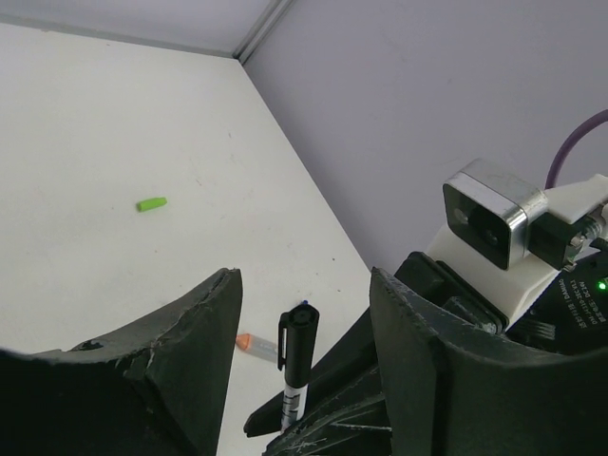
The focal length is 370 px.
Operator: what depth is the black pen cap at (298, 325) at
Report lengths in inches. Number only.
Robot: 5
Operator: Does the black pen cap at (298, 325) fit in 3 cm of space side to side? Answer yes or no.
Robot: Yes
